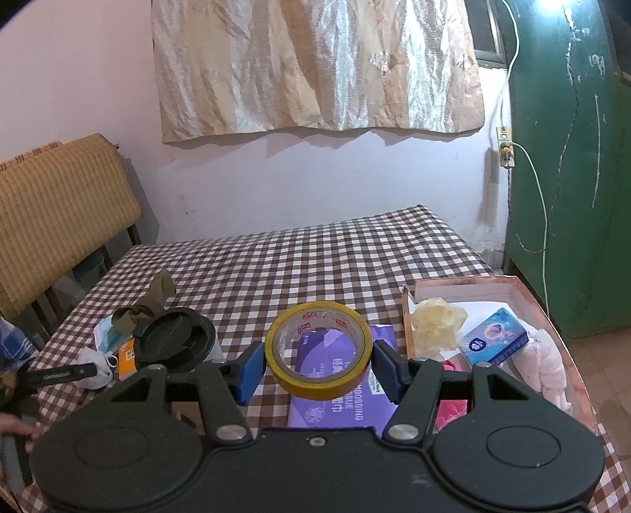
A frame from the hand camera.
> I'd like the distance from the camera to the yellow tape roll near x=318, y=349.
266 mm
> I'd like the distance from the camera to the white towel near x=548, y=362.
223 mm
> I'd like the distance from the camera to the white sock near x=101, y=379.
303 mm
> I'd like the distance from the camera to the blue box near x=494, y=341.
264 mm
